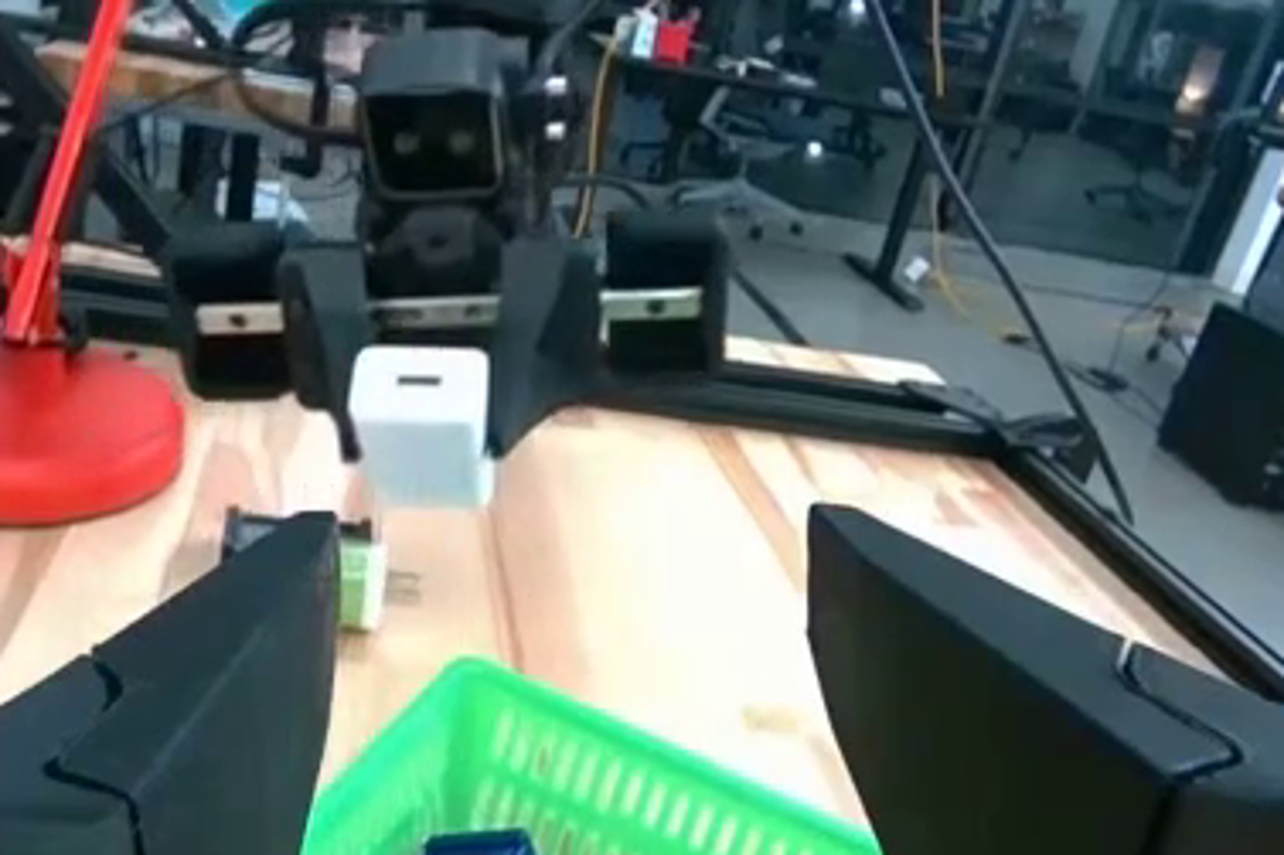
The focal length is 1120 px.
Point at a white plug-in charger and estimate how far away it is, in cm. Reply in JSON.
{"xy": [417, 400], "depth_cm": 29.1}
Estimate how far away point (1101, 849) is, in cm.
6.4
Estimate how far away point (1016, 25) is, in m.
4.617
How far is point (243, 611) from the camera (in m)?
0.082
